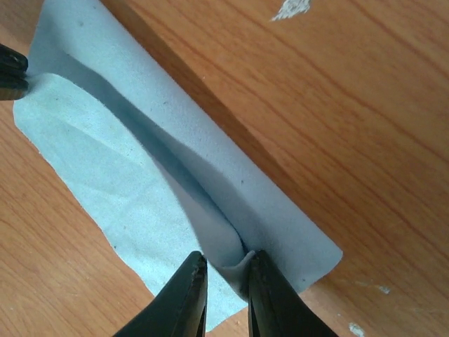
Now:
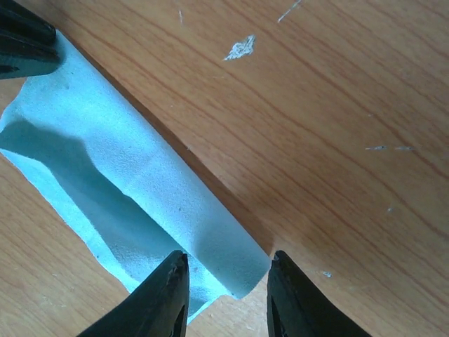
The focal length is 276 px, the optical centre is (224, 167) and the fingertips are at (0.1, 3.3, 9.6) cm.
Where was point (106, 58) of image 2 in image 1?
[129, 20]
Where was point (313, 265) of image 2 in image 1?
[367, 277]
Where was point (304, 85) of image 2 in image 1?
[375, 52]
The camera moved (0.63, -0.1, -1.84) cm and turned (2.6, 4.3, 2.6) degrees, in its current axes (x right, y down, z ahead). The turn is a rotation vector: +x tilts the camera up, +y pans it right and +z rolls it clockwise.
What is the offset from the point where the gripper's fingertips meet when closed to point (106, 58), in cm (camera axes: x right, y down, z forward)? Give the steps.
Same point in image 1: (129, 20)
Lens distortion: small
With the camera's turn undone = (129, 20) rotated by (-2.6, -4.3, -2.6) degrees = (101, 37)
Shift in y = 37 - 58 = -21 px
Pixels from centre = 37 - 167 = -130 px
Depth = (focal length * move down - pixels from centre * move ahead) / shift = (276 * (-0.1) - (-130) * (-1.84)) / (-21) = (-27.6 - 239.2) / (-21) = -266.8 / (-21) = 12.7 cm
Right of the camera = (x - centre x) * depth / focal length = (106 - 224) * 12.7 / 276 = -5.4 cm
Down from the camera = (y - centre y) * depth / focal length = (58 - 167) * 12.7 / 276 = -5.0 cm
Offset = (right, down, depth) - fingertips = (-5.4, -5.0, 12.7) - (0.1, 3.3, 9.6) = (-5.5, -8.3, 3.1) cm
Would closing now pinch that exact spot? no
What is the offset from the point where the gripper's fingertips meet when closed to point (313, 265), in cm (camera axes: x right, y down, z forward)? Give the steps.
Same point in image 1: (367, 277)
Lens distortion: small
With the camera's turn undone = (367, 277) rotated by (-2.6, -4.3, -2.6) degrees = (349, 281)
Shift in x = 349 - 313 = 36 px
Pixels from centre = 349 - 224 = 125 px
Depth = (focal length * move right - pixels from centre * move ahead) / shift = (276 * 0.63 - 125 * (-1.84)) / 36 = (173.88 - (-230)) / 36 = 403.88 / 36 = 11.2 cm
Right of the camera = (x - centre x) * depth / focal length = (313 - 224) * 11.2 / 276 = 3.6 cm
Down from the camera = (y - centre y) * depth / focal length = (265 - 167) * 11.2 / 276 = 4.0 cm
Offset = (right, down, depth) - fingertips = (3.6, 4.0, 11.2) - (0.1, 3.3, 9.6) = (3.5, 0.7, 1.6) cm
Would closing now pinch that exact spot? maybe
